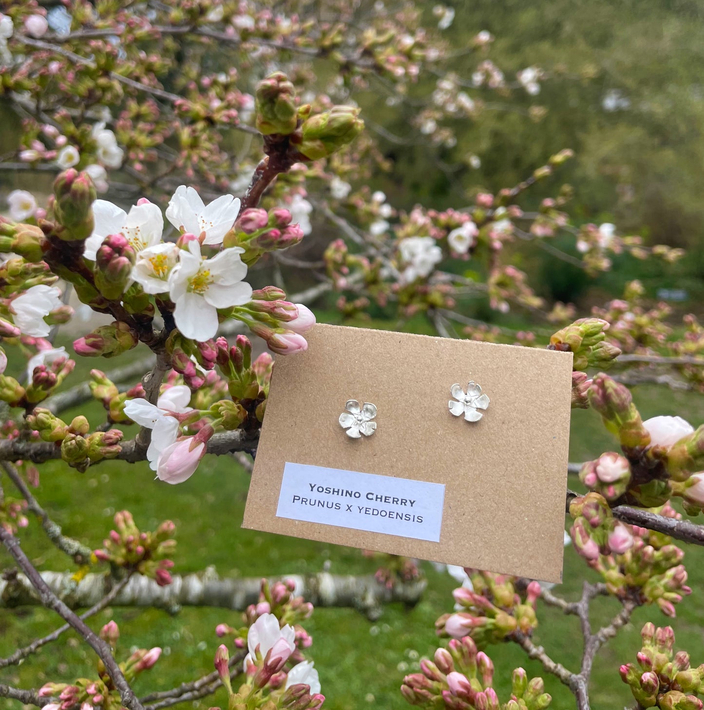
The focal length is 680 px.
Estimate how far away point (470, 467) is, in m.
0.195
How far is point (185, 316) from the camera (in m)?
0.180
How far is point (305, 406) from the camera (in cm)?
20.4
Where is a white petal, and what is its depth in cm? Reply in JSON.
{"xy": [195, 317], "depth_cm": 18.1}
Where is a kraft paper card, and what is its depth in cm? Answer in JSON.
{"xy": [419, 452], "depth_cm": 19.8}
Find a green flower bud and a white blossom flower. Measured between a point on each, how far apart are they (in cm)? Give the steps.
Green flower bud: pixel (328, 132), depth ≈ 19.0 cm
White blossom flower: pixel (206, 289), depth ≈ 18.1 cm
Gap across the image ≈ 5.6 cm
Depth gap = 19.0 - 18.1 = 0.9 cm
Total distance = √(gap across the image² + depth gap²) = √(5.6² + 0.9²) = 5.7 cm
